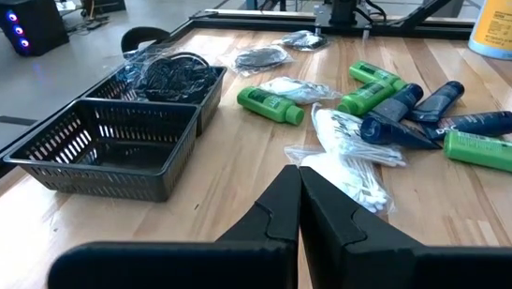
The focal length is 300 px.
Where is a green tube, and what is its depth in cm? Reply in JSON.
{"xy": [477, 149], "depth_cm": 33.0}
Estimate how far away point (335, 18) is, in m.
0.714
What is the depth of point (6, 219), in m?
0.289
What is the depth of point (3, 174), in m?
0.338
